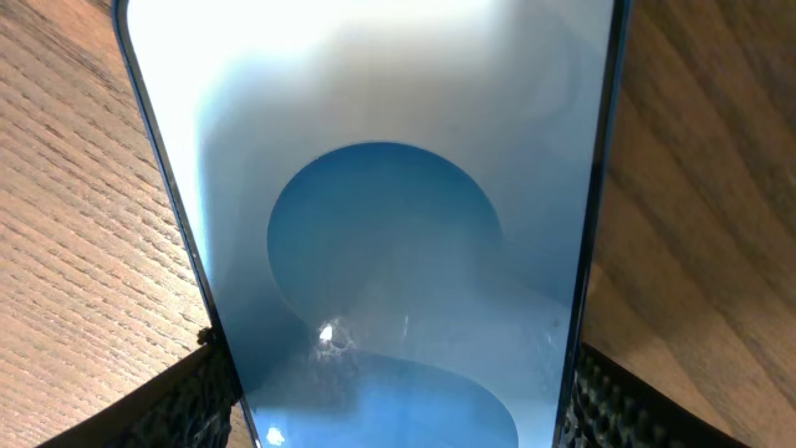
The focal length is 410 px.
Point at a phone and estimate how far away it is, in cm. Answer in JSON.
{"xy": [379, 130], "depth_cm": 6.8}
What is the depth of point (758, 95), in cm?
7.1
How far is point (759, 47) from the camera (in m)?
0.07
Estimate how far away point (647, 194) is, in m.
0.08
